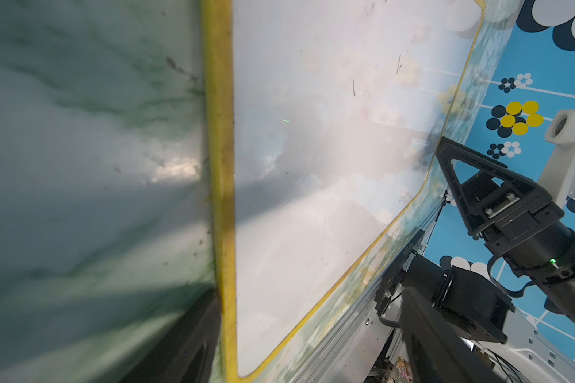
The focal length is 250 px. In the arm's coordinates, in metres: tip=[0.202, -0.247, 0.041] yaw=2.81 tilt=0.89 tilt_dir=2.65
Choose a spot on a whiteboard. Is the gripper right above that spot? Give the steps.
Whiteboard: pixel (354, 34)
Going straight down, the gripper lands at: (260, 261)
Error right in the picture ~ 0.061 m
Error up in the picture ~ 0.080 m
Picture right, in the arm's axes = (cos(yaw), sin(yaw)) = (cos(2.81), sin(2.81)) = (-0.946, 0.326)
Picture up, in the arm's axes = (-sin(yaw), cos(yaw)) = (-0.326, -0.946)
Move = error right * picture right + error up * picture up = 0.061 * (-0.946, 0.326) + 0.080 * (-0.326, -0.946) = (-0.084, -0.056) m
Goal = tip + move = (0.202, -0.247) + (-0.084, -0.056) = (0.118, -0.303) m
Length of the move = sqrt((-0.084)**2 + (-0.056)**2) = 0.101 m
Lined up (within 0.02 m)? 0.101 >= 0.02, so no
